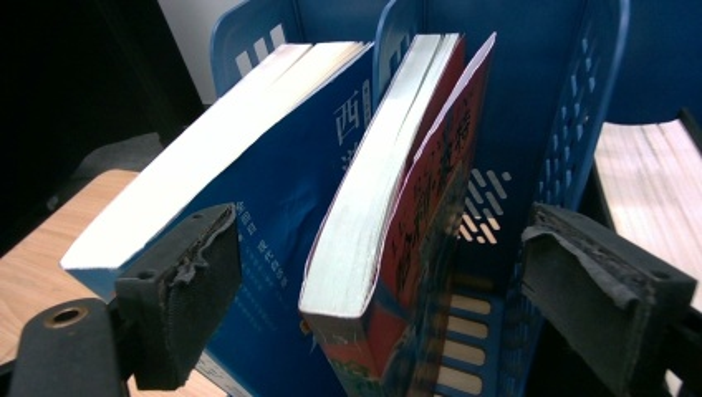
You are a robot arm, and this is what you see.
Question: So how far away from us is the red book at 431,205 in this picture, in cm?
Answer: About 15.0 cm.

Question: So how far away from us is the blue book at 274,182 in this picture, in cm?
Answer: About 16.0 cm.

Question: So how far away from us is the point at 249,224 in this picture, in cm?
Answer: About 15.1 cm.

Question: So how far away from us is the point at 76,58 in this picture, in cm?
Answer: About 129.9 cm.

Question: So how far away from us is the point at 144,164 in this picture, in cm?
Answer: About 158.1 cm.

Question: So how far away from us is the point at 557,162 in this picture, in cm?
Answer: About 19.0 cm.

